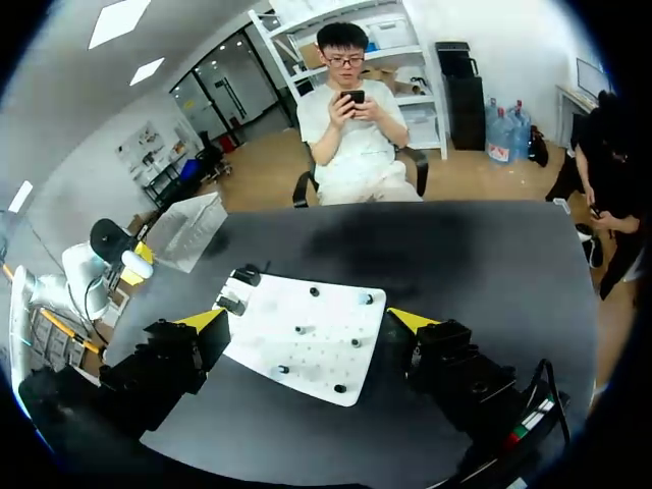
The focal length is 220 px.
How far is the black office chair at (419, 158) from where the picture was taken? 0.750 m.
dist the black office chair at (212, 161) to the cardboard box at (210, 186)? 0.550 m.
